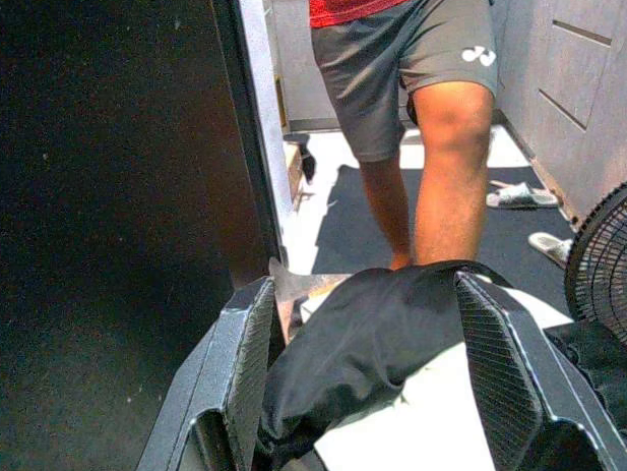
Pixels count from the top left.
The spot at (180,63) appears at a camera distance of 28.4cm.
Of the spot at (325,257) and the spot at (531,410), the camera is farther from the spot at (325,257).
Relative to the camera, the spot at (537,193) sits at a depth of 157.3cm.
The spot at (134,401) appears at a camera distance of 22.1cm.
Of the spot at (361,102) and the spot at (269,282), nearest the camera position is the spot at (269,282).
